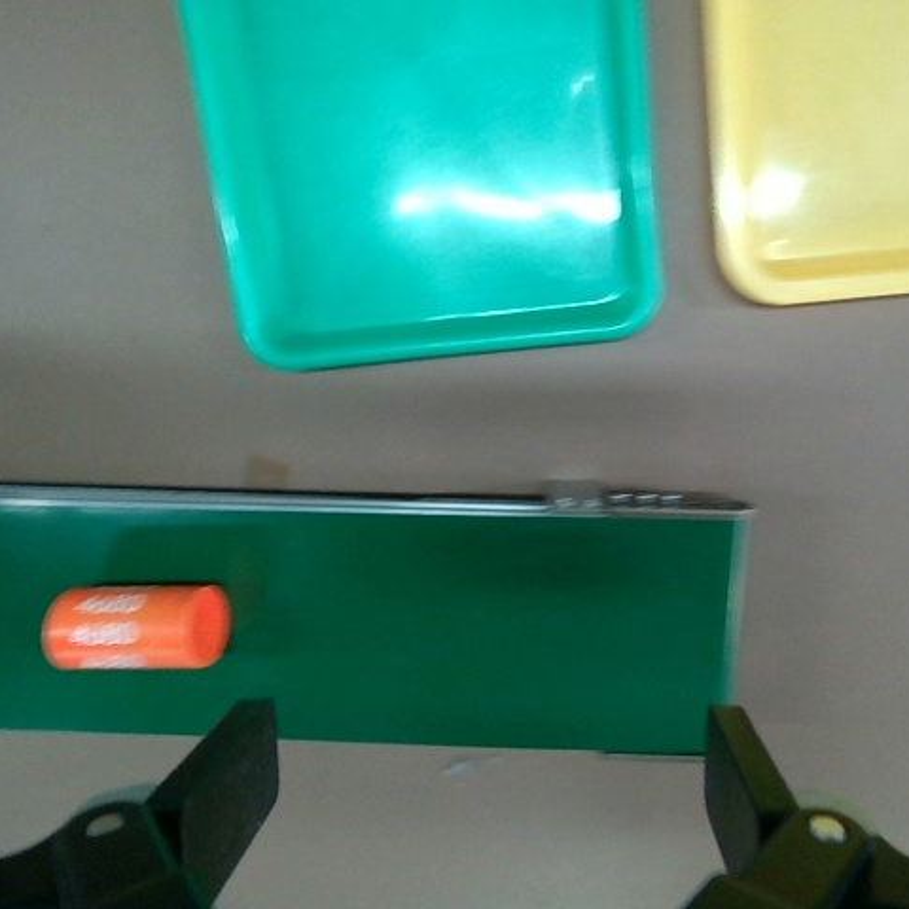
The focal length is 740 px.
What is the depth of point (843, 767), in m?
0.517
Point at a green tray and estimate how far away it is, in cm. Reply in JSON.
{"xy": [565, 620], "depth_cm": 42.6}
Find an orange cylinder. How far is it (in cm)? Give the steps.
Pixel: (173, 625)
Endpoints: (135, 588), (136, 667)
Apparent span = sqrt((136 - 135)^2 + (667 - 588)^2) = 79 px
True span ≈ 4.3 cm
Depth = focal length * true span / apparent span = 740 * 4.3 / 79 = 40.3 cm
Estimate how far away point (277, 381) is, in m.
0.468
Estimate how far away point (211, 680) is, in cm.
43.9
